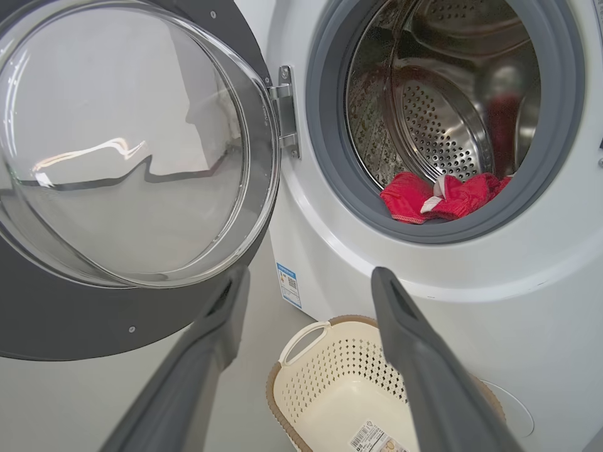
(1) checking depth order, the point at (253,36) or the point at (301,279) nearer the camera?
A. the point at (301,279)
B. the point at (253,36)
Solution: B
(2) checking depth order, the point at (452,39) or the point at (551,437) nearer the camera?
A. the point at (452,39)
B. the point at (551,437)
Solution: B
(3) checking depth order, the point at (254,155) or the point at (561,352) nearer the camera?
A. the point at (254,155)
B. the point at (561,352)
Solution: B
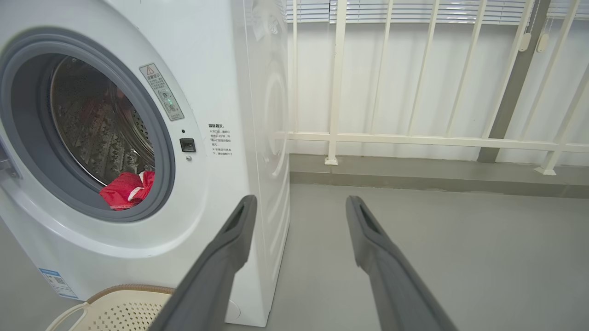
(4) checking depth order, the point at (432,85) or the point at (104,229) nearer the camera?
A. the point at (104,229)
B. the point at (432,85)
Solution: A
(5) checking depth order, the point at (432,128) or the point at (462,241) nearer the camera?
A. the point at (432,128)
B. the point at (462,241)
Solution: B
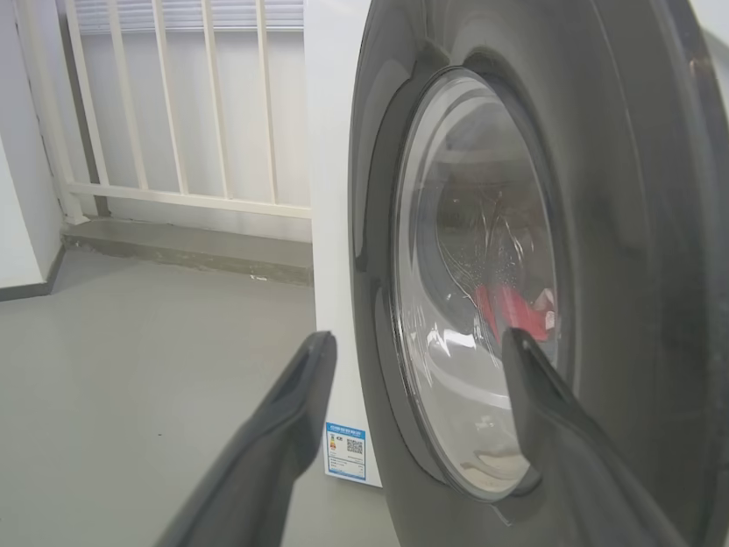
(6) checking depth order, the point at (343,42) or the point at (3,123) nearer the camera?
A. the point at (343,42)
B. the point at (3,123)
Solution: A
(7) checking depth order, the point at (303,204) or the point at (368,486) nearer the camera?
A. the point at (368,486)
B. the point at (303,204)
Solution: A
